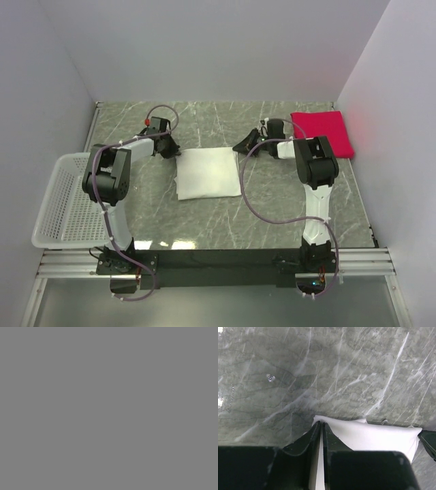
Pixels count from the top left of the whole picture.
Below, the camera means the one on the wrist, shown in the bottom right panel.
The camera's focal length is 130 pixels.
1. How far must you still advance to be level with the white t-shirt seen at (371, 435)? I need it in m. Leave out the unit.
0.019
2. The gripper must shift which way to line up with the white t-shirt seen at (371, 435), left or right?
right
